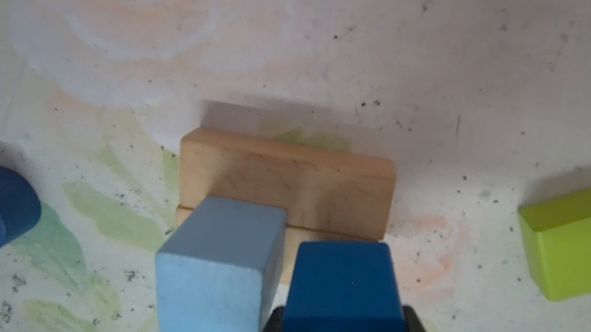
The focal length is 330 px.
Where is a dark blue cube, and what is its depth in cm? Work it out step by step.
Position in the image: (344, 312)
Edges: (283, 326), (405, 326)
Size in pixels = 405 - 283 = 122 px
Physical size ~ 2.9 cm
Distance from the camera = focal length * physical size / size in pixels = 330 * 2.9 / 122 = 7.8 cm
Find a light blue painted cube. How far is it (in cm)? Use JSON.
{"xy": [218, 260], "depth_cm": 8.8}
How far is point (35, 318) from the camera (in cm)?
15.7
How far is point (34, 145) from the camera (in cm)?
13.0
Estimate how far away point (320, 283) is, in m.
0.087
